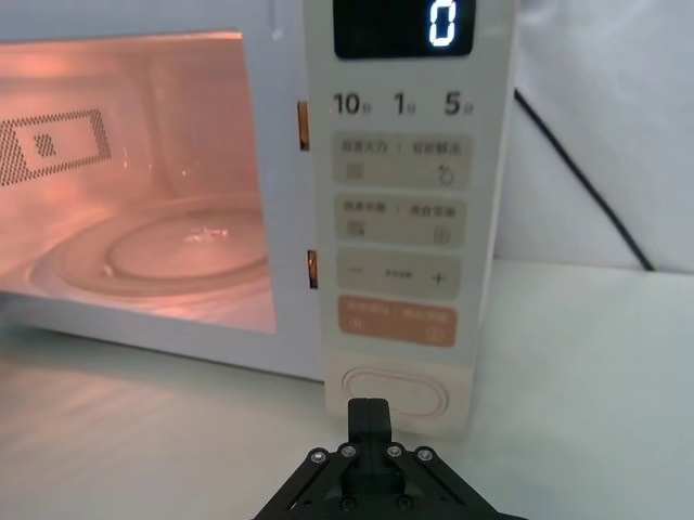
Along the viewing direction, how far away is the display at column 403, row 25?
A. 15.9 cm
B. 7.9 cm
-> A
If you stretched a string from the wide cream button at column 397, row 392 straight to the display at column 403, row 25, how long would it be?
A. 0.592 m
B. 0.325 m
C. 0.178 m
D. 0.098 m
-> C
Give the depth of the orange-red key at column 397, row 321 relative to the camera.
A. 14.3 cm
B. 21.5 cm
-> B
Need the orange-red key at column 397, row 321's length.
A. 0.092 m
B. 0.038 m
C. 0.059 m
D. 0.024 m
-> C
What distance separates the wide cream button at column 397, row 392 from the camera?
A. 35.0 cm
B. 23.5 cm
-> B
